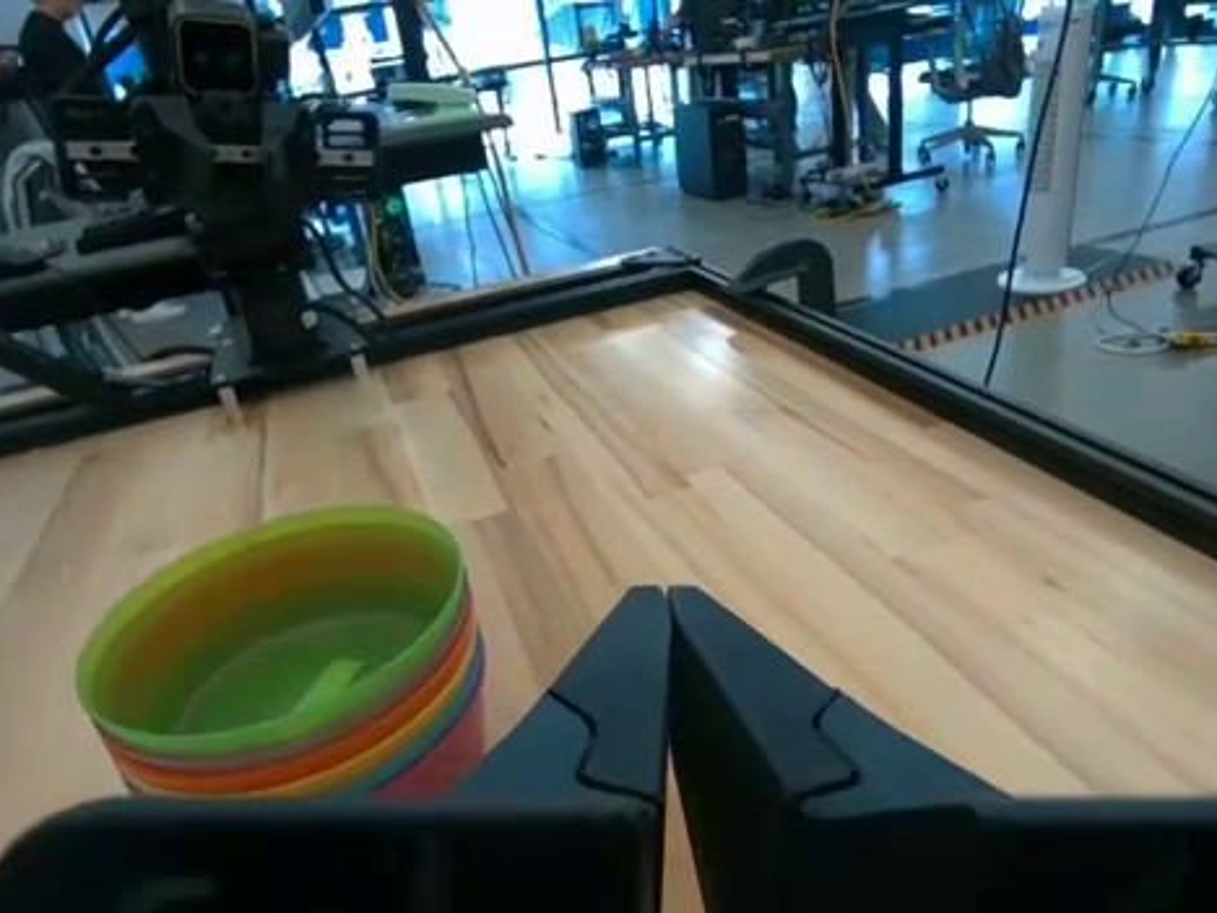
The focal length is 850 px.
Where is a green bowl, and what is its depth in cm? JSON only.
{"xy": [269, 641], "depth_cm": 31.2}
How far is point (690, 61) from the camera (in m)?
4.636
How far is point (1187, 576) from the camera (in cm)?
34.8
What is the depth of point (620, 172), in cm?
536.8
